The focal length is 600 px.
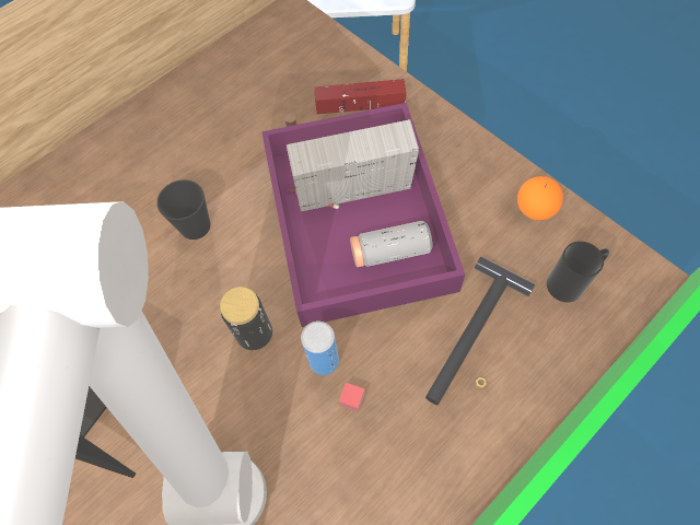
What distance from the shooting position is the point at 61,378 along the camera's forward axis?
43.0cm

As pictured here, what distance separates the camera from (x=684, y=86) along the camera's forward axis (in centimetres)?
222.6

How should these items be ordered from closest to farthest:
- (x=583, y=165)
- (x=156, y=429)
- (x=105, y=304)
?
(x=105, y=304)
(x=156, y=429)
(x=583, y=165)

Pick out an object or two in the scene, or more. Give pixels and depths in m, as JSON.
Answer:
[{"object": "jar", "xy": [392, 244], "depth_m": 1.087}, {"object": "cup", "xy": [184, 205], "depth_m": 1.176}, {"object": "box", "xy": [353, 164], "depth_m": 1.050}, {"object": "mug", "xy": [580, 263], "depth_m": 1.075}]

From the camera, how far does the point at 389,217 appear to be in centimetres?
118.1

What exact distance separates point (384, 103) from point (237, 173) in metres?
0.35

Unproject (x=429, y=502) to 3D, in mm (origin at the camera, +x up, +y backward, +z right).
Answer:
(-382, -947, 126)

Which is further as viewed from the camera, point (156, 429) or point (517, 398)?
point (517, 398)

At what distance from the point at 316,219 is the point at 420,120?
32.7cm

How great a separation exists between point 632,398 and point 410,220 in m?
1.01

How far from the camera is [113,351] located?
1.659 ft

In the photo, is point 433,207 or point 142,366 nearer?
point 142,366

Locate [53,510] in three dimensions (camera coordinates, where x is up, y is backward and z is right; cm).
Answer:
(-17.9, -43.0, -21.4)

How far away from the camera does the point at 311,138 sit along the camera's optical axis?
4.043 ft

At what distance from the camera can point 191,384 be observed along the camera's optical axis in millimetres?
1049

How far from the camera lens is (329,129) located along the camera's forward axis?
122.1 centimetres

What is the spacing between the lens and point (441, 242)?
3.672 ft

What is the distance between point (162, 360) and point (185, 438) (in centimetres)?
13.3
